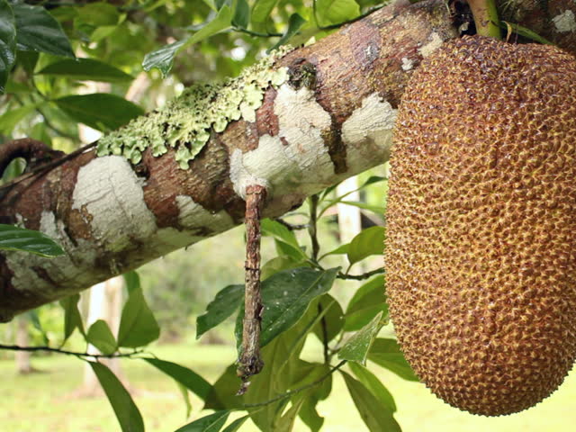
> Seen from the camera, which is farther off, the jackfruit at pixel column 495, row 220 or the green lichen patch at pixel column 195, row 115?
green lichen patch
